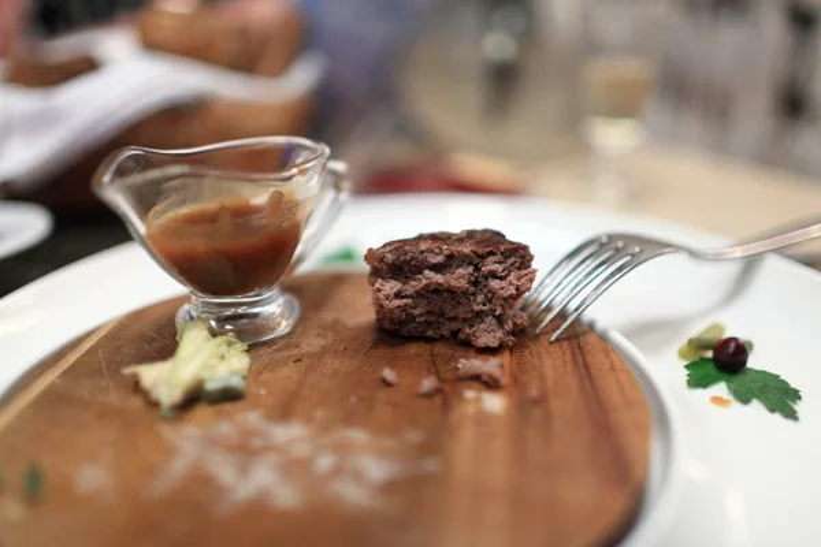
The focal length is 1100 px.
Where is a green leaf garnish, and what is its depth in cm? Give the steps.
Position in the image: (747, 386)
Endpoints: (684, 367), (798, 401)
Size in pixels = √((798 − 684)² + (401 − 367)²) = 119 px
True size ≈ 3.4 cm
Distance from the camera = focal length × true size / size in pixels = 1100 × 3.4 / 119 = 31.4 cm
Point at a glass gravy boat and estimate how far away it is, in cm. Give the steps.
Position in the image: (229, 222)
Endpoints: (92, 183), (314, 246)
Size in pixels = √((314 − 92)² + (246 − 183)²) = 231 px
True size ≈ 7.1 cm
Distance from the camera = focal length × true size / size in pixels = 1100 × 7.1 / 231 = 33.8 cm
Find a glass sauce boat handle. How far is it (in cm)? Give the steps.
Position in the image: (324, 209)
Endpoints: (292, 271), (345, 163)
Size in pixels = √((345 − 292)² + (271 − 163)²) = 120 px
True size ≈ 4.2 cm
Distance from the camera = focal length × true size / size in pixels = 1100 × 4.2 / 120 = 38.5 cm
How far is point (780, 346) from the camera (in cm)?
33.9
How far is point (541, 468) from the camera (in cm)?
27.0
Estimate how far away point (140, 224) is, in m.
0.331
